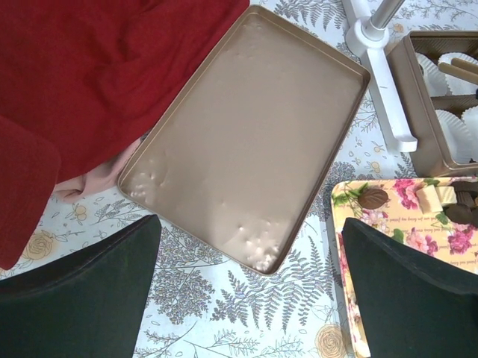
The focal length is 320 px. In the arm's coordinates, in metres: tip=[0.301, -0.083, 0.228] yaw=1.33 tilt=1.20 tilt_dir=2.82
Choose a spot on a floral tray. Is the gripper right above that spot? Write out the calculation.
Floral tray: at (470, 247)
Going straight down, the gripper lands at: (214, 260)
Gap right in the image: about 0.334 m
Gap up in the image: about 0.021 m
Image right, in the arm's axes = (cos(yaw), sin(yaw)) = (cos(1.33), sin(1.33)) = (0.238, 0.971)
Image up, in the arm's axes = (-sin(yaw), cos(yaw)) = (-0.971, 0.238)
Move = gap right * image right + gap up * image up = 0.334 * (0.238, 0.971) + 0.021 * (-0.971, 0.238) = (0.059, 0.329) m
Goal = tip + move = (0.301, -0.083) + (0.059, 0.329) = (0.360, 0.246) m
Length of the move = sqrt(0.059^2 + 0.329^2) = 0.334 m
Lined up (within 0.02 m)? 0.334 >= 0.02, so no
